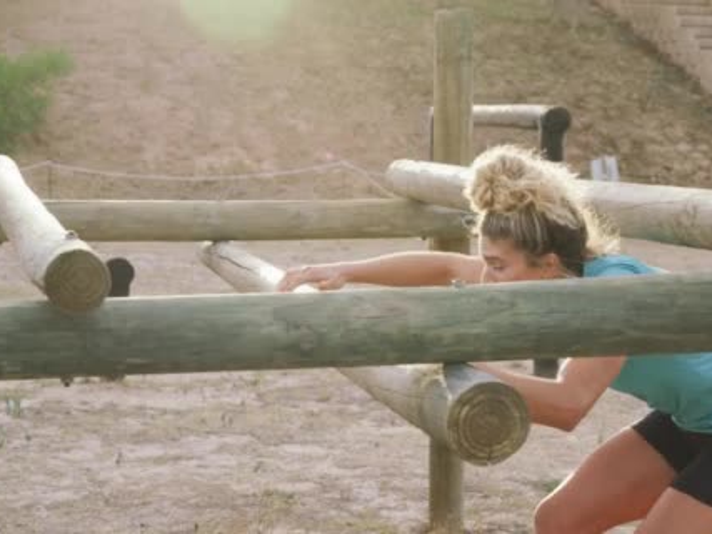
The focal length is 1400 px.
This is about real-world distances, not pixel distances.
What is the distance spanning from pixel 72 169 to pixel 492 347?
1327 centimetres

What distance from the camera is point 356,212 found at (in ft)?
18.7

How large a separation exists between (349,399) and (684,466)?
15.5 ft

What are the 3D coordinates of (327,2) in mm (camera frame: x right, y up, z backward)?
(-447, 4174, -22062)

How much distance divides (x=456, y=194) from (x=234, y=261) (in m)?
0.85

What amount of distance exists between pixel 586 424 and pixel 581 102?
13.2 metres

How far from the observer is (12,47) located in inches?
750

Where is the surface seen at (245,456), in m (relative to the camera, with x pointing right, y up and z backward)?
(-0.53, -0.91, -6.75)

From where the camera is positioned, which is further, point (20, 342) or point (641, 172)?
point (641, 172)

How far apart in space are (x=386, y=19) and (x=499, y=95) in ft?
8.68

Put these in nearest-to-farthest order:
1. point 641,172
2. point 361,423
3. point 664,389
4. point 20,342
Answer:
1. point 20,342
2. point 664,389
3. point 361,423
4. point 641,172

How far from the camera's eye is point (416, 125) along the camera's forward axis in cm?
1912

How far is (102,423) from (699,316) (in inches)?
195

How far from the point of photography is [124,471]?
647cm

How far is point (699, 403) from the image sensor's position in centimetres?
328

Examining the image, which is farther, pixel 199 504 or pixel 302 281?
pixel 199 504

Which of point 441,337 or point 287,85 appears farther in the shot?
point 287,85

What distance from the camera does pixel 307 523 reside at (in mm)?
5608

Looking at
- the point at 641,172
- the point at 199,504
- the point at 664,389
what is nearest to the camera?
the point at 664,389

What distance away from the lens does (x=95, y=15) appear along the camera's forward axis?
20.3 meters

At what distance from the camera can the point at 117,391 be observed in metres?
8.32

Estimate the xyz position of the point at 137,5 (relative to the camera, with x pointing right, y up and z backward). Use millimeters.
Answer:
(-3251, 3887, -20914)

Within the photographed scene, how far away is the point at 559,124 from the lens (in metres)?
6.19
